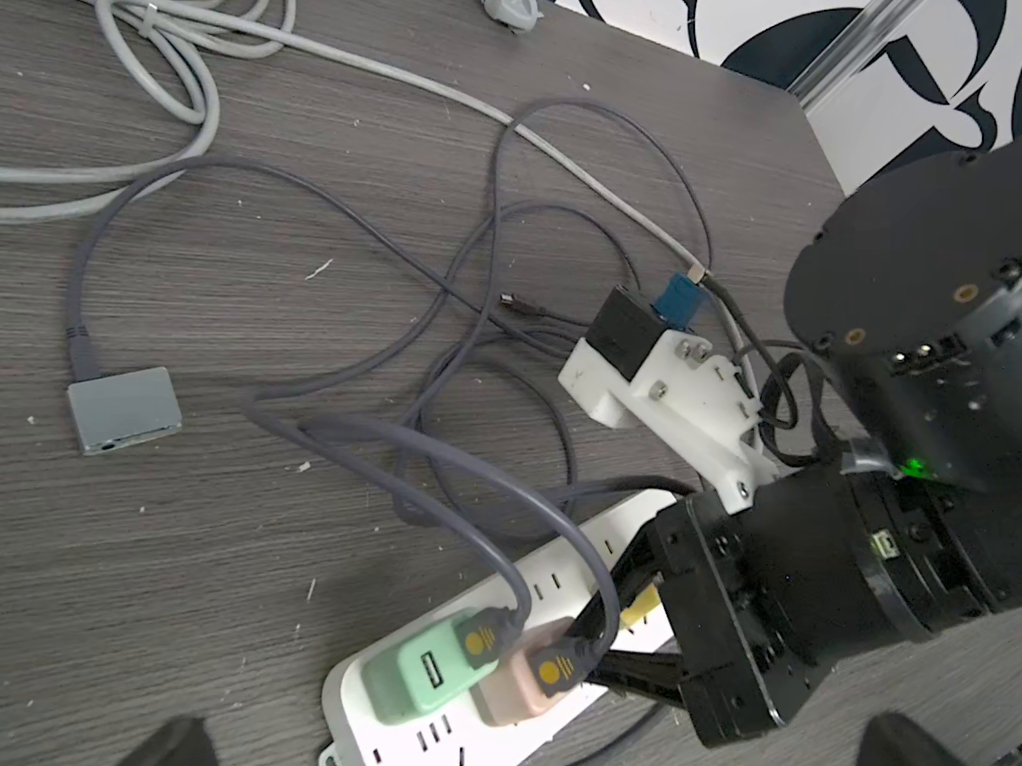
In image coordinates, is the green charger cube at [422, 670] located right or left of the grey box at [129, 404]?
=> right
To reach the grey box at [129, 404] in this image, which way should the green charger cube at [422, 670] go vertically?
=> up
